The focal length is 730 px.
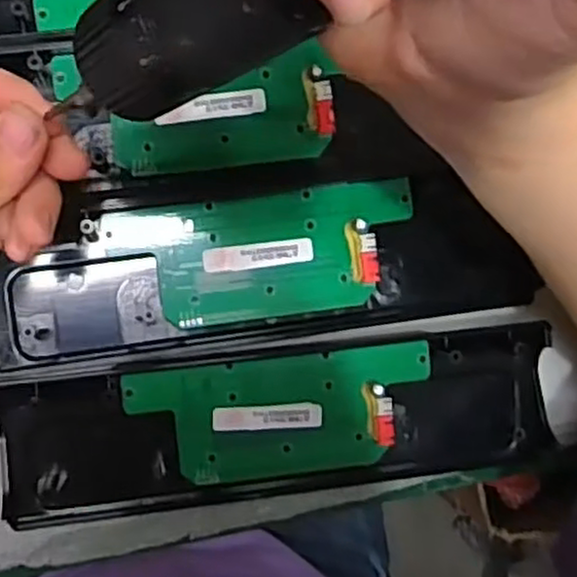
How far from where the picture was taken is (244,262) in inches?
12.71

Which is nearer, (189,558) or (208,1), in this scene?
(208,1)

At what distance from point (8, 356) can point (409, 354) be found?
0.178 meters

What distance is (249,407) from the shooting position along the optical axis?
0.324 m

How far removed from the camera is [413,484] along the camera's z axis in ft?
1.167

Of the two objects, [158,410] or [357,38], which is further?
[158,410]

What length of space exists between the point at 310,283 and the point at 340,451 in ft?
0.254

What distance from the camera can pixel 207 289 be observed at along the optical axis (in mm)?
319

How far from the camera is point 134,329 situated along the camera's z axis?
32.0 cm

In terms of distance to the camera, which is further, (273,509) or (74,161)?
(273,509)

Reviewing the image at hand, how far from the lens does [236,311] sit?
325mm

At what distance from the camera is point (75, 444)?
1.029 ft

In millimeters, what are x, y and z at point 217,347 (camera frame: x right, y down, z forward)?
(-32, 27, 328)

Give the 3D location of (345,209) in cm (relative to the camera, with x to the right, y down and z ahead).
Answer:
(2.5, -3.5, 33.0)

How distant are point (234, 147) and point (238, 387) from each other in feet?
0.350

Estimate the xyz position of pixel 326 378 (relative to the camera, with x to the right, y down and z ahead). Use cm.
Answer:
(1.7, 4.0, 33.0)

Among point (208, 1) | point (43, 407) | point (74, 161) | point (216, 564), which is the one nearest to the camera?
point (208, 1)

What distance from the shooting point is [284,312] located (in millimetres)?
330

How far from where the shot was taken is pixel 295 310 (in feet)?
1.087

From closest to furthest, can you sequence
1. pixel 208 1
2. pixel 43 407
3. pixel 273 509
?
pixel 208 1 < pixel 43 407 < pixel 273 509

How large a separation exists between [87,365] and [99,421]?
26 mm

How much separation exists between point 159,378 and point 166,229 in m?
0.065

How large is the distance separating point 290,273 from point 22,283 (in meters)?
0.118
